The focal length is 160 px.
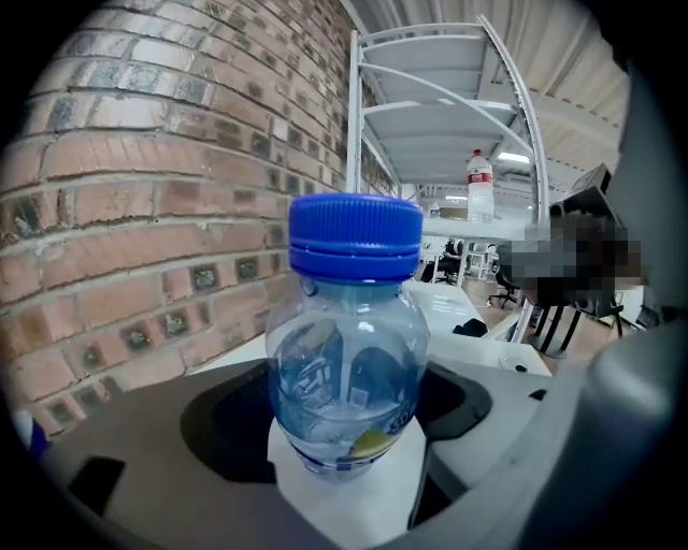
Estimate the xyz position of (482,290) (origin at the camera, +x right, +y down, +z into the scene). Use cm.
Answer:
(286.7, 38.1, 278.5)

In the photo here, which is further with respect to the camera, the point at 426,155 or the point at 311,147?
the point at 426,155

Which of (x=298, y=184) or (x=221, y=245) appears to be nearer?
(x=221, y=245)

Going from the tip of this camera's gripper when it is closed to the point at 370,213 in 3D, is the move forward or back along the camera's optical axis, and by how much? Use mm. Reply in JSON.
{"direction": "back", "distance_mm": 50}

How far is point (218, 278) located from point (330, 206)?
0.897ft

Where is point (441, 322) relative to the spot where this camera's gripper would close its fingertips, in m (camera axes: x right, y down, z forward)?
(0.431, 0.175, 0.545)

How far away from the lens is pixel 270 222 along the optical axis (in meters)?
0.32

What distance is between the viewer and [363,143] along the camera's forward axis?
65.2 cm

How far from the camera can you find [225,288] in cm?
24.9

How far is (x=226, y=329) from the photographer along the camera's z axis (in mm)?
254

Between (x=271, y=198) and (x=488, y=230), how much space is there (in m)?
0.55

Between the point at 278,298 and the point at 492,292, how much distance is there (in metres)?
3.92

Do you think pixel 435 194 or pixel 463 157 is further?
pixel 435 194

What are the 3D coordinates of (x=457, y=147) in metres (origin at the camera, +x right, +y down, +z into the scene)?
(0.538, -0.593, 0.567)

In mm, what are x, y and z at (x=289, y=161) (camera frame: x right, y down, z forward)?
(-127, -260, 329)

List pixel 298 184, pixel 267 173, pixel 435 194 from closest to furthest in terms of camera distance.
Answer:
1. pixel 267 173
2. pixel 298 184
3. pixel 435 194

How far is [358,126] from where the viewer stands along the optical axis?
45.4 centimetres

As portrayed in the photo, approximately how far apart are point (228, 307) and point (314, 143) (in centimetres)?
46.5

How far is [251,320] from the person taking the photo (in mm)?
302

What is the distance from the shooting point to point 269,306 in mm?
343

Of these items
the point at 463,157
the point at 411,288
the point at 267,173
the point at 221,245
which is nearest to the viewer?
the point at 221,245

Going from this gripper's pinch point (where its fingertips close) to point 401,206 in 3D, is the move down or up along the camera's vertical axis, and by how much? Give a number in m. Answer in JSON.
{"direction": "up", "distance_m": 0.081}

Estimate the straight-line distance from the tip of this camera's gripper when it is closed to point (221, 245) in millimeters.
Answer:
265

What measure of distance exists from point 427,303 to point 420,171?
88.0 cm

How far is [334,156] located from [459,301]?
102.6cm

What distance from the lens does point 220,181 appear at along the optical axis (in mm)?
210

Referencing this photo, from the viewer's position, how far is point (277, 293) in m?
0.36
